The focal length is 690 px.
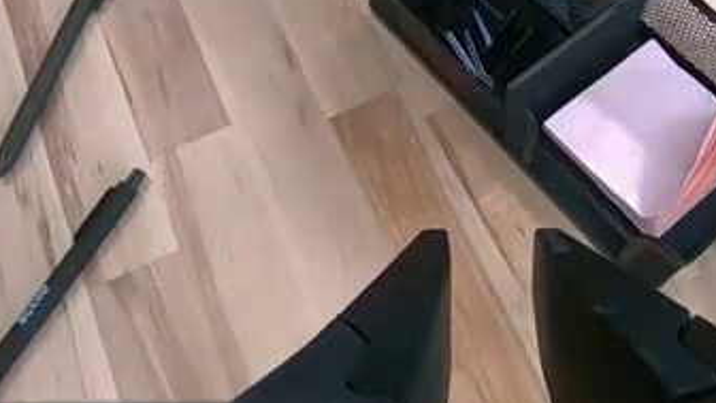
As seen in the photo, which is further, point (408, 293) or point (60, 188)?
point (60, 188)

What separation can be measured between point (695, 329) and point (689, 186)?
255 millimetres

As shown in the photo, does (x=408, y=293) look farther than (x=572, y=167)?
No

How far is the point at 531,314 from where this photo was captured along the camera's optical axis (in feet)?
0.997

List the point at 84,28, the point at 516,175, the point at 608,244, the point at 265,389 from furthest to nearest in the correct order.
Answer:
the point at 84,28 → the point at 516,175 → the point at 608,244 → the point at 265,389

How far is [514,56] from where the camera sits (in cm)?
32.8

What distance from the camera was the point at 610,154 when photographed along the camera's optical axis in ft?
1.028

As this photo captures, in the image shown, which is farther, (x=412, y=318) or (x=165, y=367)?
(x=165, y=367)

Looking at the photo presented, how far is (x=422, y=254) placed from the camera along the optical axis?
0.096 meters

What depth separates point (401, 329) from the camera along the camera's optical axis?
73 mm

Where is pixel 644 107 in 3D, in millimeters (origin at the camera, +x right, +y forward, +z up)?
(139, 320, 45)

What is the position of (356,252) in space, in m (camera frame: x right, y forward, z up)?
(0.001, 0.322, -0.023)

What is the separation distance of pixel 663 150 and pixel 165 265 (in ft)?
0.774

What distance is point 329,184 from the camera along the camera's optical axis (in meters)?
0.335

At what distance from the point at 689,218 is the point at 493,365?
0.110 metres

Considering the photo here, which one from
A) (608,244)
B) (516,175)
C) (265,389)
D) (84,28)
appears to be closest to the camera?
(265,389)

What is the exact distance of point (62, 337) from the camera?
32.2 cm

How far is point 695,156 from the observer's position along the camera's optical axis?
30.7cm

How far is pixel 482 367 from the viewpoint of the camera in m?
0.299

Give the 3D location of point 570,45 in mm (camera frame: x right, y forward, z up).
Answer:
(95, 298, 70)

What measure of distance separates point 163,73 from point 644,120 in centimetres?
24.3

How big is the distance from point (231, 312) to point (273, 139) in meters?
0.085

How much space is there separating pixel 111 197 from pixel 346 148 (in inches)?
4.37
